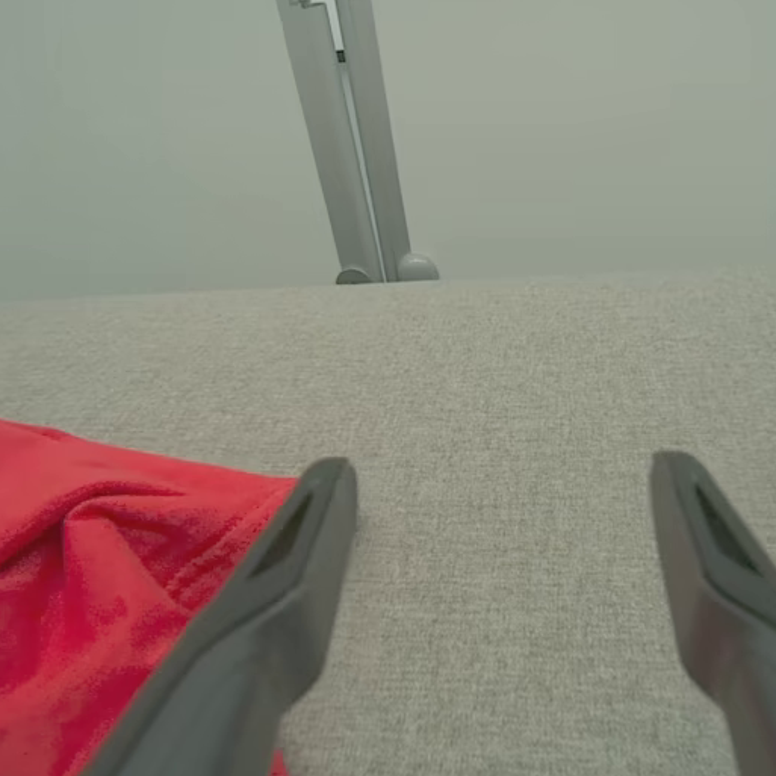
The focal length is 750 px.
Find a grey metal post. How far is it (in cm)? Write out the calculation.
Location: (333, 74)
Endpoints: (296, 87), (381, 69)
Size in pixels = √((381 - 296)² + (87 - 69)²) = 87 px
Physical size ≈ 7.4 cm
Depth = focal length × physical size / size in pixels = 750 × 7.4 / 87 = 63.8 cm
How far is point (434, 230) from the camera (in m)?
0.715
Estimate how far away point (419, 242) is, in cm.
72.3
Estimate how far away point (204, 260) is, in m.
0.745
